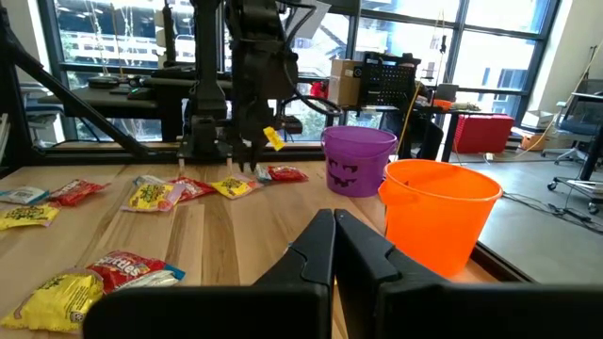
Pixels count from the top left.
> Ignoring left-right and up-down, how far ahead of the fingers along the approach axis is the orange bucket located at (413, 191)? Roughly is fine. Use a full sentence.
Only counting the approach direction, the orange bucket located at (413, 191) is forward of the fingertip plane by 22 centimeters.
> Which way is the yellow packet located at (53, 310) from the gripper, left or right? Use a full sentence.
In the photo, the yellow packet located at (53, 310) is found to the left of the gripper.
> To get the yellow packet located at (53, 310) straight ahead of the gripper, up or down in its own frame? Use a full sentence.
To aim directly at the yellow packet located at (53, 310), the end effector must shift, in its own frame, down.
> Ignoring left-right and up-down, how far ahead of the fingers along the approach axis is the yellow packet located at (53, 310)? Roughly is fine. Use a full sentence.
Moving straight along its axis, the tool tip reaches the level of the yellow packet located at (53, 310) after 11 centimeters.
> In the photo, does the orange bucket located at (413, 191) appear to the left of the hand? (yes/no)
no
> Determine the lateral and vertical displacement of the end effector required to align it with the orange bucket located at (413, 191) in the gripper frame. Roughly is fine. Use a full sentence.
To center the orange bucket located at (413, 191) on the tool axis, the gripper moves 11 centimeters right and 9 centimeters down.
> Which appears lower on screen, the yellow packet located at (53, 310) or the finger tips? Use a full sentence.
In the frame, the yellow packet located at (53, 310) appears lower than the finger tips.
